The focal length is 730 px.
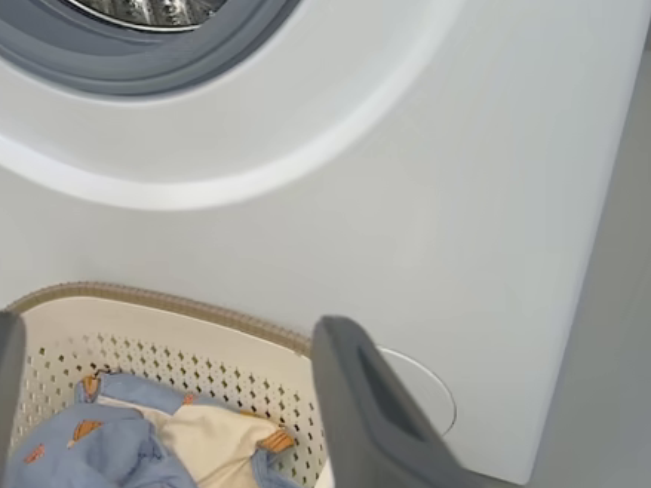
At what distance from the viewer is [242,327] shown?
528mm

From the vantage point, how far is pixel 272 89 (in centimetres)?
42.5

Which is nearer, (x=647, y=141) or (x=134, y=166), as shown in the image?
(x=134, y=166)

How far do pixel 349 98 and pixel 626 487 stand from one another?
1.145ft

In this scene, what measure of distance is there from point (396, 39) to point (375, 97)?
3.3 cm

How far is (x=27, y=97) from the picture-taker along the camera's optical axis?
1.595 feet

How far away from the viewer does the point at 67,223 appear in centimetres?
53.3

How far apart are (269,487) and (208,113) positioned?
10.41 inches

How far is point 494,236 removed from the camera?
424 millimetres

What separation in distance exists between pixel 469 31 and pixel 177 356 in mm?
325

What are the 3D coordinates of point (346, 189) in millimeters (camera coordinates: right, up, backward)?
(10, 32, -435)

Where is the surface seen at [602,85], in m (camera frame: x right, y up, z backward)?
(0.116, 0.069, -0.354)

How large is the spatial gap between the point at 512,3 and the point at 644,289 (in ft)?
1.489

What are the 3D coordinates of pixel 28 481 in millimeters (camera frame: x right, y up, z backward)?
(-206, -169, -497)

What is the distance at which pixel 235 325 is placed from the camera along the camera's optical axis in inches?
20.86

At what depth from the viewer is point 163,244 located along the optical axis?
0.515m

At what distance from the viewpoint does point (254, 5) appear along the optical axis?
1.284 ft

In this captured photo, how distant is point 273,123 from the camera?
0.439 meters

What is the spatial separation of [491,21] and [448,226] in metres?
0.119
